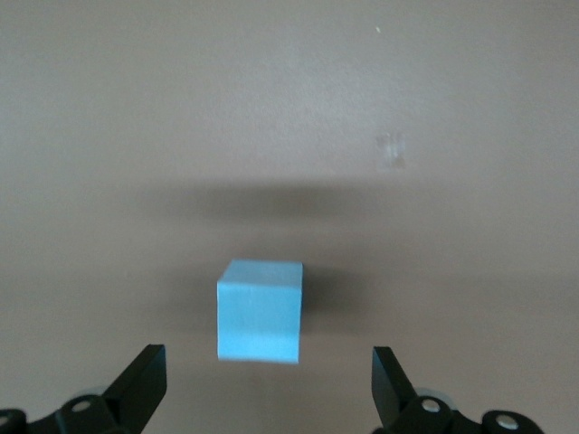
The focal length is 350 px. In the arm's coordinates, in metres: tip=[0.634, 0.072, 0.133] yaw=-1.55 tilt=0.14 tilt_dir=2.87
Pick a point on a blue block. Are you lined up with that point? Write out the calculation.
Blue block: pixel (258, 291)
Going straight down, the gripper lands at: (281, 290)
Gap right in the picture: about -0.015 m
Gap up in the picture: about -0.001 m
Picture right, in the arm's axes = (cos(yaw), sin(yaw)) = (cos(-1.55), sin(-1.55)) = (0.021, -1.000)
Picture up, in the arm's axes = (-sin(yaw), cos(yaw)) = (1.000, 0.021)
Move = gap right * picture right + gap up * picture up = -0.015 * (0.021, -1.000) + (-0.001) * (1.000, 0.021) = (-0.001, 0.015) m
Goal = tip + move = (0.634, 0.072) + (-0.001, 0.015) = (0.633, 0.087) m
Distance to move = sqrt((-0.001)^2 + 0.015^2) = 0.015 m
Lined up (within 0.02 m)? 0.015 < 0.02, so yes
